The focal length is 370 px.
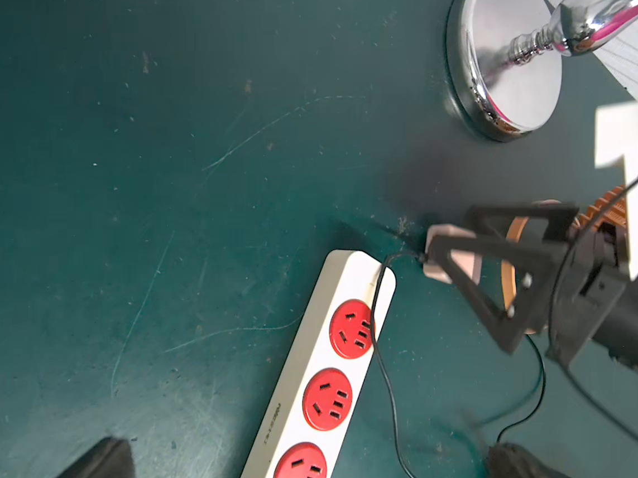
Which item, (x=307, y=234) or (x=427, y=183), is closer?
(x=307, y=234)

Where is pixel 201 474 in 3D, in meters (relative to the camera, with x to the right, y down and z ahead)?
(-0.071, 0.134, 0.222)

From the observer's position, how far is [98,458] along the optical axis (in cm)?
8.3

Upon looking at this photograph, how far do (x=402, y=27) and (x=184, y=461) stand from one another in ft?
1.114

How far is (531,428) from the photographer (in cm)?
38.2

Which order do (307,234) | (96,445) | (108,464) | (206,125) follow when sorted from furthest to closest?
(307,234), (206,125), (96,445), (108,464)

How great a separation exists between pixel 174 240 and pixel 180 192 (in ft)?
0.089

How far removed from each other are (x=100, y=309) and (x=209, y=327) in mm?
60

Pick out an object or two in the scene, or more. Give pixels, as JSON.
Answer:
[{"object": "thin black cable", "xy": [382, 367]}]

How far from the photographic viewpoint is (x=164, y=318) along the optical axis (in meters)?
0.217

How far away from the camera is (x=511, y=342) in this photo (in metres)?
0.210

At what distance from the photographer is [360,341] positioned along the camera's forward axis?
0.247m

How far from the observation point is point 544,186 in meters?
0.407

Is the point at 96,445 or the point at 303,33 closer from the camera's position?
the point at 96,445

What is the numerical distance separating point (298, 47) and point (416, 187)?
139 mm

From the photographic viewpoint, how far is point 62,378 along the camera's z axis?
192 mm

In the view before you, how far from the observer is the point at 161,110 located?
0.730ft

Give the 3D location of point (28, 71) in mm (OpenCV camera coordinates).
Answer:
(-149, -80, 192)
